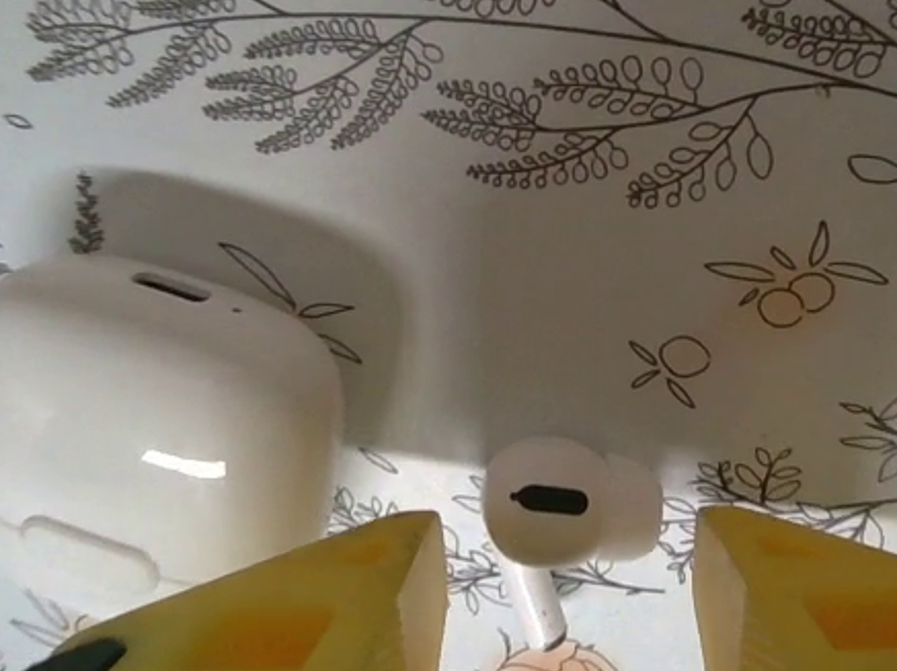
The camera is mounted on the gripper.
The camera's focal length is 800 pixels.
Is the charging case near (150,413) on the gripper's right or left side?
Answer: Left, no doubt.
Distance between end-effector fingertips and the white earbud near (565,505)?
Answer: About 0.5 cm straight-line.
